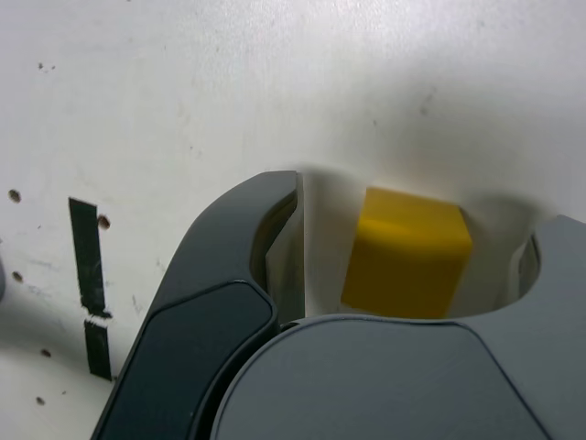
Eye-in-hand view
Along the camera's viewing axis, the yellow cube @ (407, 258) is 0.121 m out.
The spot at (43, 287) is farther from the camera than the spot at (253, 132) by 0.093 m.
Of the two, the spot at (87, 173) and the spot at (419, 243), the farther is the spot at (87, 173).
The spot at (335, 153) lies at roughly 0.153 m from the camera.
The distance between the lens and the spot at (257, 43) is 0.143 m.
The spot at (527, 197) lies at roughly 0.138 m from the camera.
